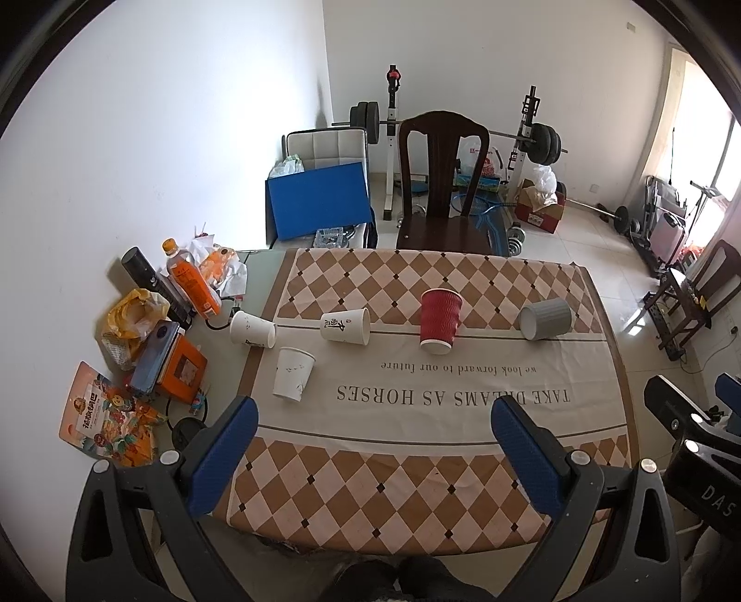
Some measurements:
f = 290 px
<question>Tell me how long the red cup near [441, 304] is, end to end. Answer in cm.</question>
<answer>~12.8 cm</answer>
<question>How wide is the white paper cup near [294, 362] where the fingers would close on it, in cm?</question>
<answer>~6.0 cm</answer>
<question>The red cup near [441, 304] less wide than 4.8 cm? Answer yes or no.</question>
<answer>No</answer>
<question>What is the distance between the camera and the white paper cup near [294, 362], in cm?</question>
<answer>~49.3 cm</answer>
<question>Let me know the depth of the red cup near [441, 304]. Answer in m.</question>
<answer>~0.539 m</answer>
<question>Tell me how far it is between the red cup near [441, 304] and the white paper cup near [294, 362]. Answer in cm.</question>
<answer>~29.6 cm</answer>
